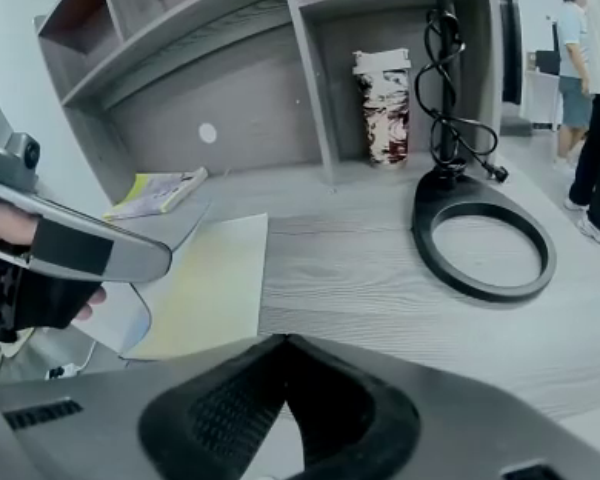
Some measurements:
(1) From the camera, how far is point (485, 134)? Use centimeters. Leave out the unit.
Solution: 27.3
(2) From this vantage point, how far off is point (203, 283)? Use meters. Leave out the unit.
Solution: 0.253
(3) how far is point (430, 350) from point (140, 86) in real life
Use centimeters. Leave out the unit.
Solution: 70.2
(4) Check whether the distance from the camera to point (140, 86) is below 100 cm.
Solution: yep
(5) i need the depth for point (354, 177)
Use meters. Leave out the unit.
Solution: 0.377
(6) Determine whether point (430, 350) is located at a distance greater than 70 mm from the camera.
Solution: yep
